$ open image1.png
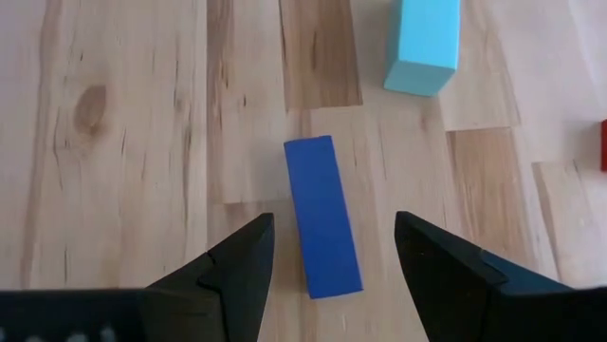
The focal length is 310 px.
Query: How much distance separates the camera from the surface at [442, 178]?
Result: ~167 millimeters
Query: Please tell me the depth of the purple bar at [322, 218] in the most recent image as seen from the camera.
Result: ~146 millimeters
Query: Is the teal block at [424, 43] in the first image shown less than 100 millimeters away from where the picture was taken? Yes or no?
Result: no
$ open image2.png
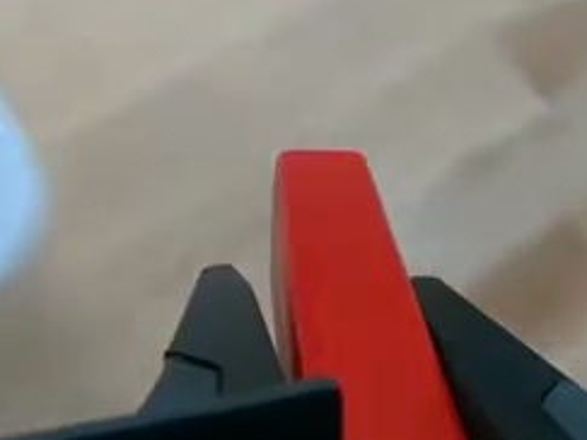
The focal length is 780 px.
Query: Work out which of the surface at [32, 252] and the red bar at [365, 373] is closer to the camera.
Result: the red bar at [365, 373]
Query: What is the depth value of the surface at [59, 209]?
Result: ~282 millimeters
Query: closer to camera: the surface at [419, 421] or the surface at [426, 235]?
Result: the surface at [419, 421]
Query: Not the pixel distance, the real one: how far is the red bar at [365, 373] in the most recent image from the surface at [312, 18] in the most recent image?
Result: ~249 millimeters
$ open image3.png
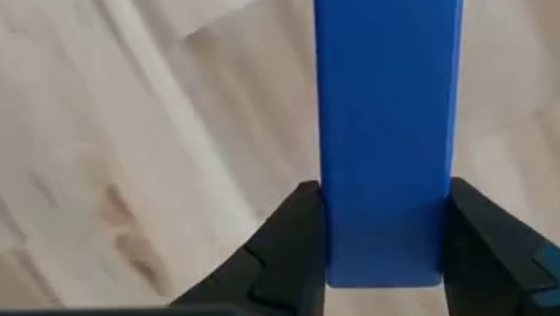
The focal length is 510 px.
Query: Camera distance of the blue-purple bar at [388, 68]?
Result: ~80 millimeters
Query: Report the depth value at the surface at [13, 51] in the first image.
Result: ~180 millimeters
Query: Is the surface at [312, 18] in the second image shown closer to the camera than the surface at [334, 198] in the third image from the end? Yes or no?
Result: no
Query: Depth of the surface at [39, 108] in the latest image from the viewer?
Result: ~208 millimeters
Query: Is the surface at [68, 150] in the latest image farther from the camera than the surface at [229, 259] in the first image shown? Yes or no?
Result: yes
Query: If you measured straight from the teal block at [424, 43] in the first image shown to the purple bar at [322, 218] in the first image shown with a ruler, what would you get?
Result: ~98 millimeters
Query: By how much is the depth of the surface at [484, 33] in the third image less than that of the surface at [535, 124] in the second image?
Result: 149 millimeters
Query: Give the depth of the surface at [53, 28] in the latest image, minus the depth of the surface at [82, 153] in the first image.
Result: 33 millimeters
